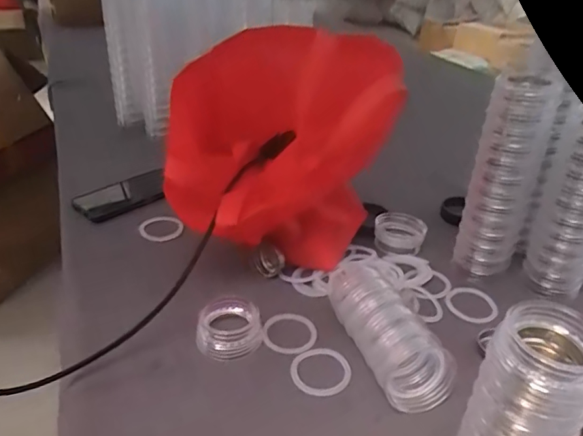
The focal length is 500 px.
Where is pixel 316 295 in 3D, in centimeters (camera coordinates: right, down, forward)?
(3.0, 9.3, 60.0)

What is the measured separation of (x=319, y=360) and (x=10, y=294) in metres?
1.405

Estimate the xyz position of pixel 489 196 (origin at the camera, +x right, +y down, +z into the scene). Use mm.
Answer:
(235, -25, 589)

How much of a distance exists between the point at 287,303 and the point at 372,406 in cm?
17.4

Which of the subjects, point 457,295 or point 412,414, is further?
point 457,295

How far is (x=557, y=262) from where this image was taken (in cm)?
59.1

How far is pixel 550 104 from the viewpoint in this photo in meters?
0.519

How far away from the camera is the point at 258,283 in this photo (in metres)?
0.617

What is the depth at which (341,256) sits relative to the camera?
25.81 inches

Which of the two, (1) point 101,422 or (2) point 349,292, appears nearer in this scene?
(1) point 101,422

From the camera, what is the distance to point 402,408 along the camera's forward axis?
0.449m

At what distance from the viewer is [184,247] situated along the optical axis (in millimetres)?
690

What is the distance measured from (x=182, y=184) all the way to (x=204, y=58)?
138 mm

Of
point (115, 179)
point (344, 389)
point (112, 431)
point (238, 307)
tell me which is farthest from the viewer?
point (115, 179)

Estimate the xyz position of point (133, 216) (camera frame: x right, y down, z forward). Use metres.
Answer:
(-0.229, -0.002, 0.722)

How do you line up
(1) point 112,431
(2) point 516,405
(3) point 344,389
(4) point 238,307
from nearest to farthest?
(2) point 516,405
(1) point 112,431
(3) point 344,389
(4) point 238,307

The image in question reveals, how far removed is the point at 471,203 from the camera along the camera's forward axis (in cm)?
62.0

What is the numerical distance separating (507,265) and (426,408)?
253 mm

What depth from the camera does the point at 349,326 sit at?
49.8 cm

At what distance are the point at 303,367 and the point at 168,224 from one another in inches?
12.36

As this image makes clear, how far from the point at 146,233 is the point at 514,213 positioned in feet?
1.560

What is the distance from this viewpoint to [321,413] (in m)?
0.451

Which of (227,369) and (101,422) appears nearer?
(101,422)
